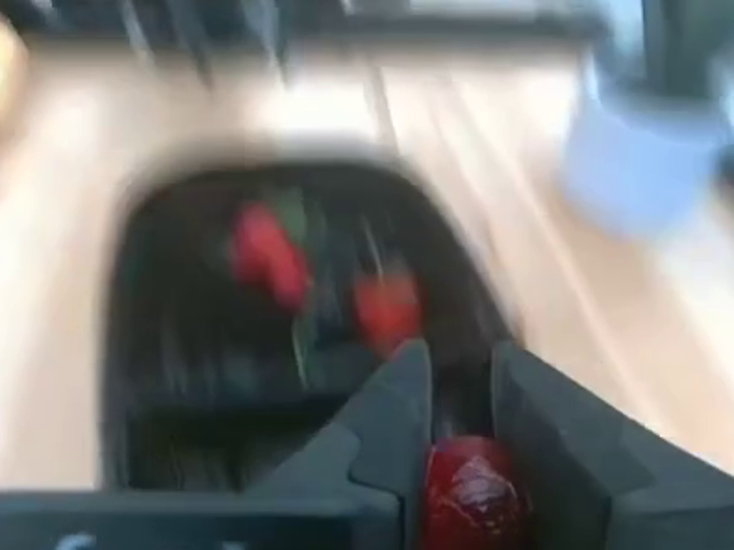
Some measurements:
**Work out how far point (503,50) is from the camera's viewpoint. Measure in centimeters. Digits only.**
57.4

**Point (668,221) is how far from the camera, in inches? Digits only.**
14.8

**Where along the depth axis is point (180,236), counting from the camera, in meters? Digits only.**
0.308

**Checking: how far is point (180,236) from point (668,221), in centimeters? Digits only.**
29.6

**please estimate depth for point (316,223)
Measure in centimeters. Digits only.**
32.3

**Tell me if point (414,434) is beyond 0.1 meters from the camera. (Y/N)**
N.

